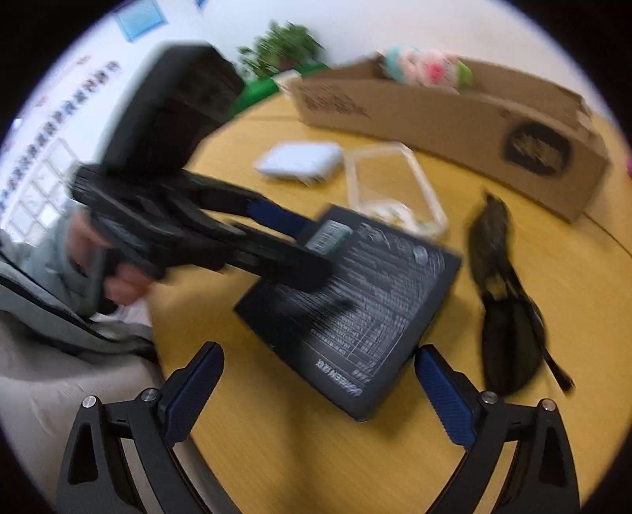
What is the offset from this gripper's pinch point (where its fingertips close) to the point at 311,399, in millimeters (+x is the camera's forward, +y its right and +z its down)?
(3, -5, 39)

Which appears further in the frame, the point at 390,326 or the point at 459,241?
the point at 459,241

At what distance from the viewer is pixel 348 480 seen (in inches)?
3.84

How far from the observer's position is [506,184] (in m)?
0.169

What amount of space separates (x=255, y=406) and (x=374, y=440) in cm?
7.8

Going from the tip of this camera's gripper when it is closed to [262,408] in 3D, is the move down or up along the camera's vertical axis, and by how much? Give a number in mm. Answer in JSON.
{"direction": "down", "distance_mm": 50}

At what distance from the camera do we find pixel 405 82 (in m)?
0.348

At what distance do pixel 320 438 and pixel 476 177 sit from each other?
25.0 centimetres

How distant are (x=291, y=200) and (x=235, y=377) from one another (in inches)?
6.97

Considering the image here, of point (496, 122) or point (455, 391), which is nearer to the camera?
point (455, 391)

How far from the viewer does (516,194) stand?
160mm

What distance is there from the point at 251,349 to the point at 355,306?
0.319ft

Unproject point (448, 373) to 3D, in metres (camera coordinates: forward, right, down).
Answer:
(0.080, 0.052, 0.039)

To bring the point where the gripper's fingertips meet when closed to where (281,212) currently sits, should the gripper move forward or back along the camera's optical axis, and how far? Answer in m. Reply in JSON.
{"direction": "forward", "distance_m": 0.030}

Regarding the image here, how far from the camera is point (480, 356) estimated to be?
112mm

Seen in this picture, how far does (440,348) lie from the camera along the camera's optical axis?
0.407 feet

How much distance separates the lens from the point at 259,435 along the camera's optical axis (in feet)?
0.415

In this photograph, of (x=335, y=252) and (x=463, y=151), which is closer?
(x=335, y=252)

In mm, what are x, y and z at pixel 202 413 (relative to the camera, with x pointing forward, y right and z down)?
(145, -86, 104)

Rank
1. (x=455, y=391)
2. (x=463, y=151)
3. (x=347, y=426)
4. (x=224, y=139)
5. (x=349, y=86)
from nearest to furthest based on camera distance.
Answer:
1. (x=455, y=391)
2. (x=347, y=426)
3. (x=463, y=151)
4. (x=349, y=86)
5. (x=224, y=139)

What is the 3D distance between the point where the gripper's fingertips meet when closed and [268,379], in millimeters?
50

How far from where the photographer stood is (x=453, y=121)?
162 millimetres

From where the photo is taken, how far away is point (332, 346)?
0.319 ft

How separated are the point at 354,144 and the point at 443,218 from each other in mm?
163

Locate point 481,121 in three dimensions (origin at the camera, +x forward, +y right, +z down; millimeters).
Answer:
(138, 137, -127)

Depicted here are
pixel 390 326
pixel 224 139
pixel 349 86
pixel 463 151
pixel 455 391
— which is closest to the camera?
pixel 455 391

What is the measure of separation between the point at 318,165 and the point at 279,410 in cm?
21.2
